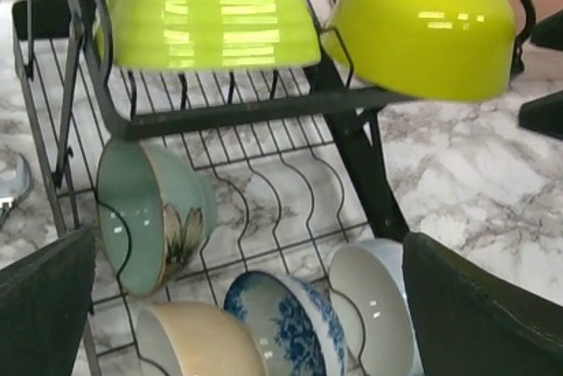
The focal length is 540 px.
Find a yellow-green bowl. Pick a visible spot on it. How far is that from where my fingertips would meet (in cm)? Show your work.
Where the fingertips would meet: pixel (248, 244), depth ≈ 14.9 cm
Yellow-green bowl: pixel (211, 8), depth ≈ 21.4 cm
Ahead = object depth - fingertip depth = 21.4 - 14.9 = 6.5 cm
Right of the fingertips ≈ -1.8 cm
Down from the fingertips ≈ -8.6 cm
Distance = √(ahead² + right² + down²) = √(6.5² + (-1.8)² + (-8.6)²) = 10.9 cm
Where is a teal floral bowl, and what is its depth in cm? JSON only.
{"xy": [168, 209], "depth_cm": 34.7}
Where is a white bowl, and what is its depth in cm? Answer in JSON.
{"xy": [369, 298], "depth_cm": 46.1}
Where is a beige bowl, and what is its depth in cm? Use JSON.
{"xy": [205, 375], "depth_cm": 31.1}
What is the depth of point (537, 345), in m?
0.075
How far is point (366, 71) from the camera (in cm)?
28.6
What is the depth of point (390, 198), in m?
0.490
